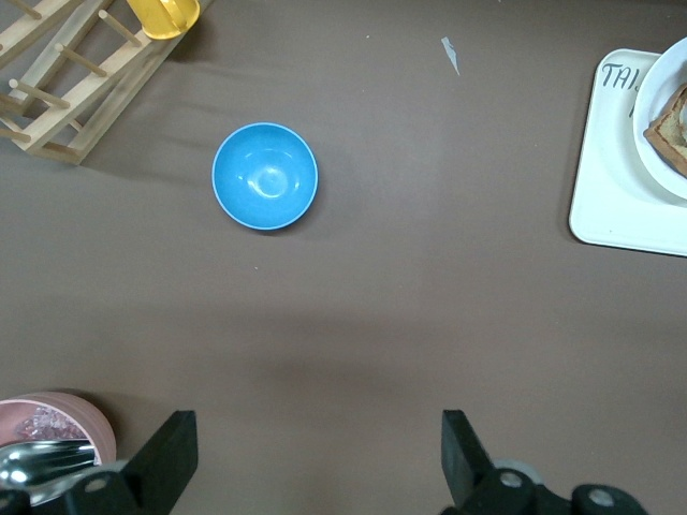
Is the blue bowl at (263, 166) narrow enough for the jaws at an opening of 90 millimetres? no
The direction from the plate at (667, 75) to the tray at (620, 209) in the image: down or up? down
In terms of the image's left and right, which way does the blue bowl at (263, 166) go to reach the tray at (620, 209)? right
